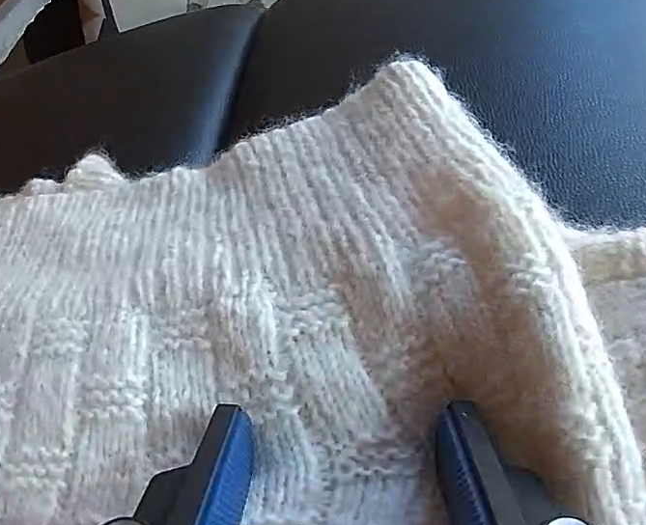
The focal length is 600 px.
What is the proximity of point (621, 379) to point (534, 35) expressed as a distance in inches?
8.75

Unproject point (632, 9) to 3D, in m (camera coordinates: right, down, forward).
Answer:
(0.169, -0.140, 0.271)

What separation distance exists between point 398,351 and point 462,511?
37 millimetres

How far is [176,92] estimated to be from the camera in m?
0.315

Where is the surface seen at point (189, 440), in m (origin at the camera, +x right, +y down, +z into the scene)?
(-0.027, 0.035, 0.112)

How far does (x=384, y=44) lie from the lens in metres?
0.292

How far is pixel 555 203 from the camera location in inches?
7.53

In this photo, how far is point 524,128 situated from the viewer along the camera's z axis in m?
0.221

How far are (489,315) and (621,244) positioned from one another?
0.040m

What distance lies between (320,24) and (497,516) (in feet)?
1.004

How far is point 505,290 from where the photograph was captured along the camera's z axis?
113 mm

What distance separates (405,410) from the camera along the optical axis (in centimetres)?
10.9

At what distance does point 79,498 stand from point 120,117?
0.252 metres

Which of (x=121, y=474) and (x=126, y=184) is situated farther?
(x=126, y=184)

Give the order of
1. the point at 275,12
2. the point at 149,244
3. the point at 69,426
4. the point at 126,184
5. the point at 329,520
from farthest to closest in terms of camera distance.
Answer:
the point at 275,12
the point at 126,184
the point at 149,244
the point at 69,426
the point at 329,520

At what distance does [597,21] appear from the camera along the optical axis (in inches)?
10.53

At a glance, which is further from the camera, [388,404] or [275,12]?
[275,12]

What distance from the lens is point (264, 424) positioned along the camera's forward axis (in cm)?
11.2

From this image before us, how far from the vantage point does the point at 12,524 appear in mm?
104

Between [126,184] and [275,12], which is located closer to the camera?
[126,184]

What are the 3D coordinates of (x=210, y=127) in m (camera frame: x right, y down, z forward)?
(-0.055, -0.065, 0.279)

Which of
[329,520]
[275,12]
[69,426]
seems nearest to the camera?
[329,520]

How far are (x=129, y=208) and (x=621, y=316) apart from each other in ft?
0.472
